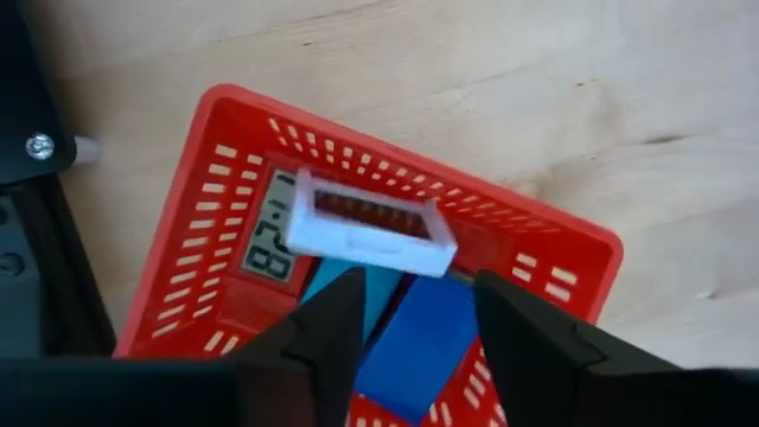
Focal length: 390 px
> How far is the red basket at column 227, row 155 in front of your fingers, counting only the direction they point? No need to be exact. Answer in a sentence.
Measured along the approach axis, the fingertips are short of the red basket at column 227, row 155 by 2 inches.
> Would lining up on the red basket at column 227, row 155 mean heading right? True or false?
false
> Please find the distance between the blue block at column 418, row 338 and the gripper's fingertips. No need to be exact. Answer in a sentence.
The separation between the fingertips and the blue block at column 418, row 338 measures 2 inches.
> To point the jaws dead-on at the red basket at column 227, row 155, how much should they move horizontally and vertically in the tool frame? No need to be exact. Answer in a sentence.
Move the gripper 3 inches to the left and 1 inch up.
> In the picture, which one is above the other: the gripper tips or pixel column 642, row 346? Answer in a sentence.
The gripper tips appear above pixel column 642, row 346 in the picture.
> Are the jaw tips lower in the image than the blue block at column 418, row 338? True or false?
False.
